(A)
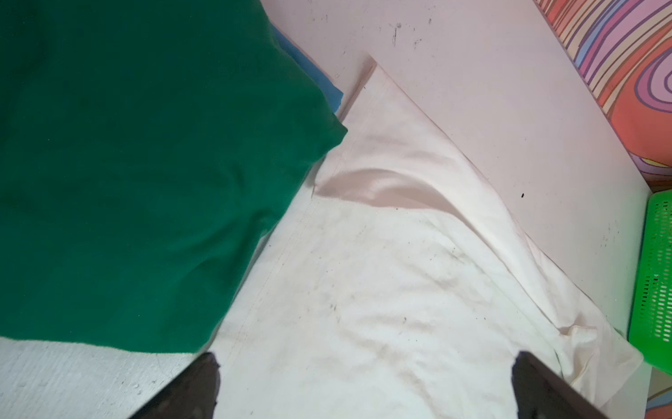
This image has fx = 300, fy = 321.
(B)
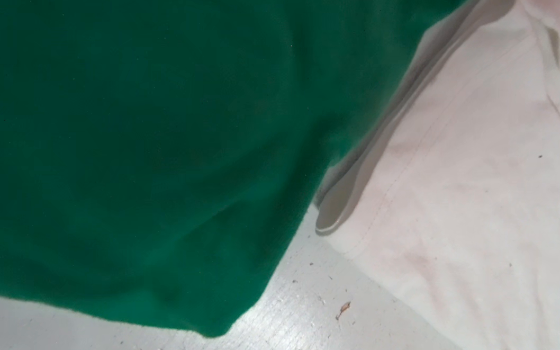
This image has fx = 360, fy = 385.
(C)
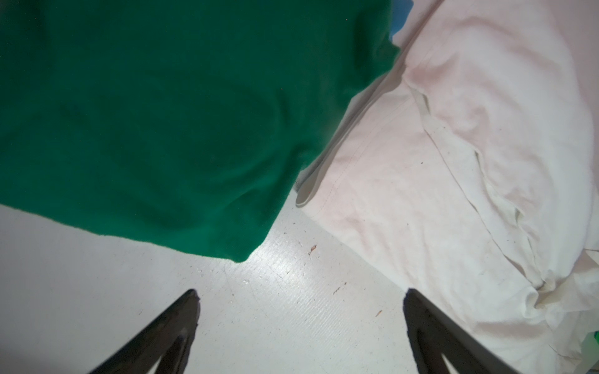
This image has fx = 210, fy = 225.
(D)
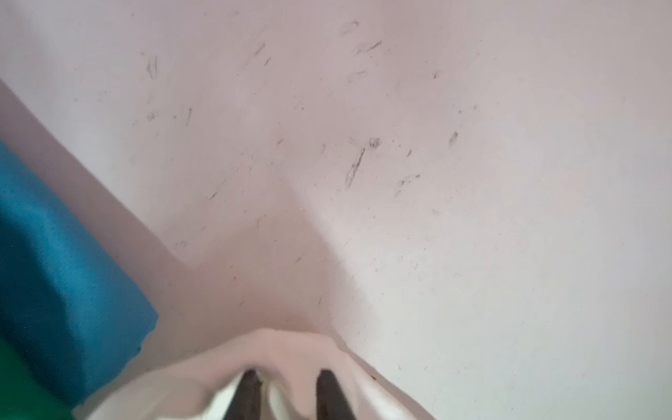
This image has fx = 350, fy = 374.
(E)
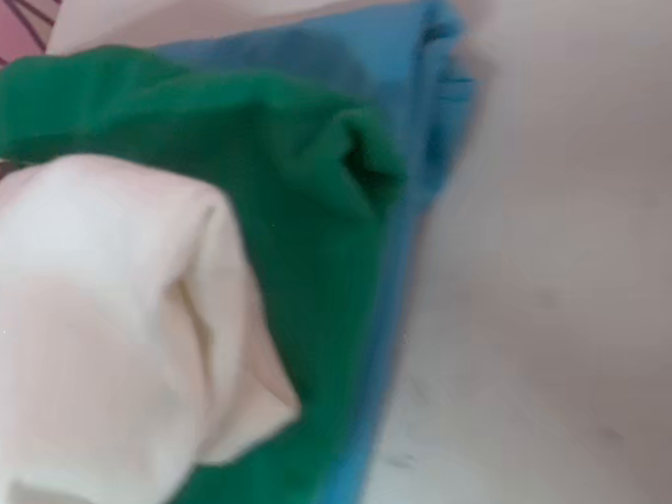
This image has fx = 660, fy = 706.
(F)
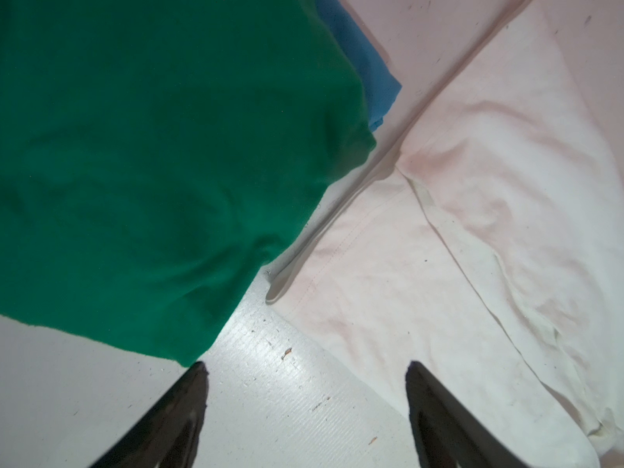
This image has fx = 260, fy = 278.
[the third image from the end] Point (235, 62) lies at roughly 12.1 centimetres from the camera.
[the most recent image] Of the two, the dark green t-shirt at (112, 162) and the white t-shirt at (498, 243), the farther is the white t-shirt.
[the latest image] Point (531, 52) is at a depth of 17.6 centimetres.
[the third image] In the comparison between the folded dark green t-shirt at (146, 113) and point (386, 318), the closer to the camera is the folded dark green t-shirt at (146, 113).
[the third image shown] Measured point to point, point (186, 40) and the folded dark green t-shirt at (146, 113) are 3.5 centimetres apart.
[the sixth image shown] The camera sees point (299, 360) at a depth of 20.2 centimetres.
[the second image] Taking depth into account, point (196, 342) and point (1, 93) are 11.7 centimetres apart.
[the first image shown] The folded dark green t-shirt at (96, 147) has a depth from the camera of 15.4 centimetres.
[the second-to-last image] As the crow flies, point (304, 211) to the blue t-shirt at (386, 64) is 4.4 centimetres.
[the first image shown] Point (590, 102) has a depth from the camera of 45.0 centimetres.
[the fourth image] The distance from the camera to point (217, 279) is 13.4 centimetres.
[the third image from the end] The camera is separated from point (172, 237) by 12.2 centimetres.
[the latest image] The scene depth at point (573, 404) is 28.1 centimetres.
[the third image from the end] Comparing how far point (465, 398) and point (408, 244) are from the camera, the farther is point (465, 398).
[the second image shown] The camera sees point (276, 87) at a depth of 9.7 centimetres.
